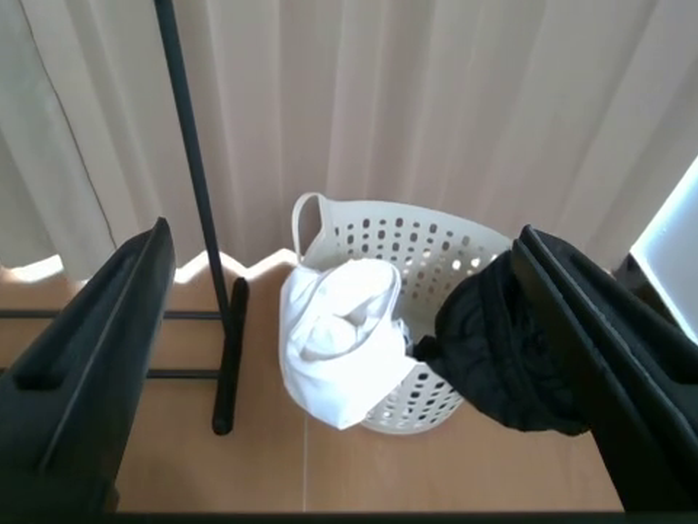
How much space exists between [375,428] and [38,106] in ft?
2.954

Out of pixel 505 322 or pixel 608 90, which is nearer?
pixel 505 322

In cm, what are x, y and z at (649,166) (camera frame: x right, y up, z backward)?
(65.8, 21.0, -108.2)

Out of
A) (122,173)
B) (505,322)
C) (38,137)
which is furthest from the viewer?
(122,173)

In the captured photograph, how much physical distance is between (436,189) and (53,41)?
2.727ft

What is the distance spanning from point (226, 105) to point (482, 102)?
50.1 centimetres

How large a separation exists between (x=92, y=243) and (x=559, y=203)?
1126 millimetres

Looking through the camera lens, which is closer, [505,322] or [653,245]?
[505,322]

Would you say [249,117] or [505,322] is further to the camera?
[249,117]

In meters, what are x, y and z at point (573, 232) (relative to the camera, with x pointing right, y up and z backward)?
(0.560, 0.075, -1.223)

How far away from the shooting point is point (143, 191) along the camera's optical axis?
1033 mm

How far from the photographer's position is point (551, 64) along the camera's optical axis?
90.3 cm

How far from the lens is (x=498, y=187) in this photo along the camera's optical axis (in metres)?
1.110

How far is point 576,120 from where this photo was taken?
99.2 cm

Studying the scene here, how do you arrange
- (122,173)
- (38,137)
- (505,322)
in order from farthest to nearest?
(122,173), (38,137), (505,322)

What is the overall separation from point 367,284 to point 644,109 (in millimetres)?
695

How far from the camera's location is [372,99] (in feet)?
3.110

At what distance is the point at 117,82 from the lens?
2.737ft

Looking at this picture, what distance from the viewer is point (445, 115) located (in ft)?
3.151

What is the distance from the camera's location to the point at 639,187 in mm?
1123

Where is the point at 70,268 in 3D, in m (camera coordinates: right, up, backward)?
(-0.682, -0.016, -1.099)

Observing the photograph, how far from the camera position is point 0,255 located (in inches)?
44.08

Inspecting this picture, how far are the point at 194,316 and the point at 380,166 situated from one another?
1.848ft
